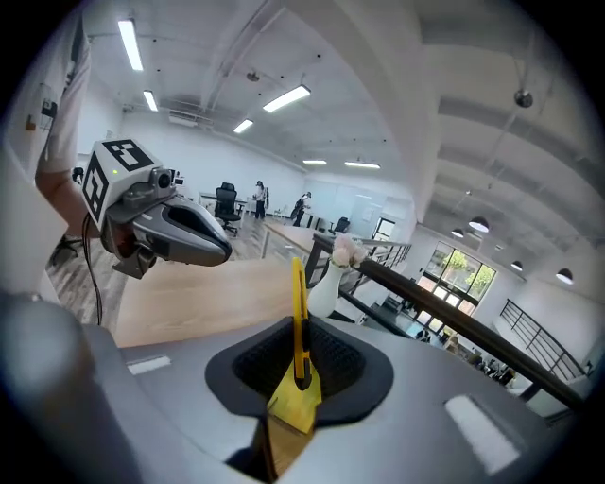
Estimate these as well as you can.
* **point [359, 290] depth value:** 223.5 centimetres
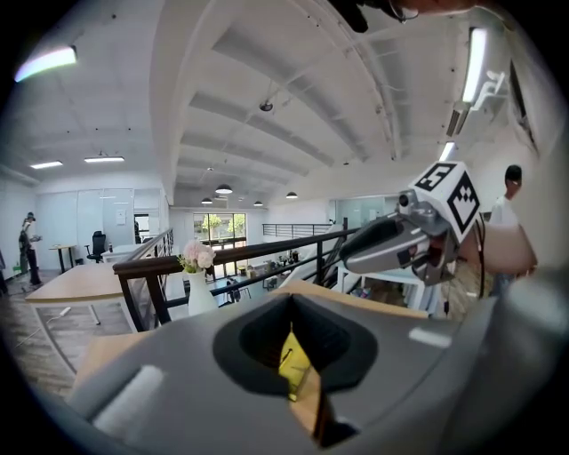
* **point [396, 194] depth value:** 424.1 centimetres
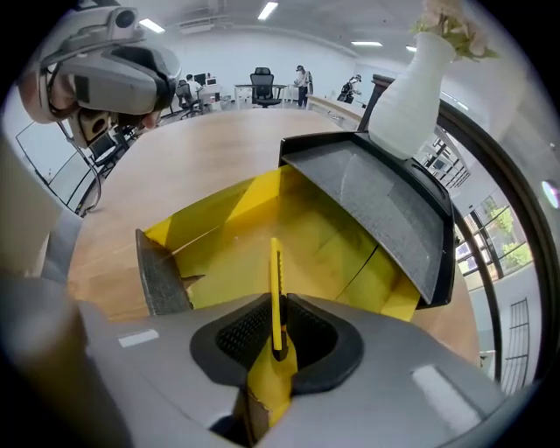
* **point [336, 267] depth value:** 13.5 centimetres
